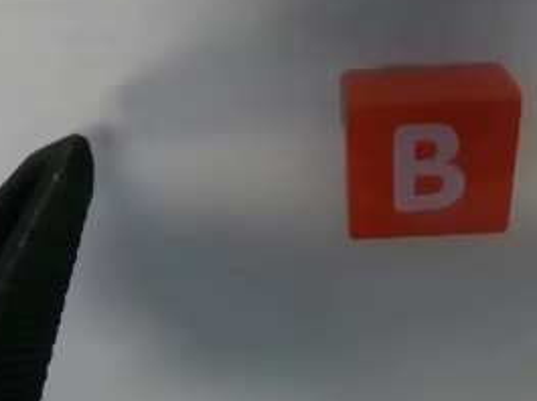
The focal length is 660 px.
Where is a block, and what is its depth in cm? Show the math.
Pixel: (430, 116)
Edges: (347, 154), (515, 147)
Size in pixels = √((515 - 347)² + (154 - 147)²) = 168 px
Physical size ≈ 2.9 cm
Depth = focal length · physical size / size in pixels = 660 · 2.9 / 168 = 11.4 cm
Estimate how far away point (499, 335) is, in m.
0.158
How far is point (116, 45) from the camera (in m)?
0.125
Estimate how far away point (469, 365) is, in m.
0.163
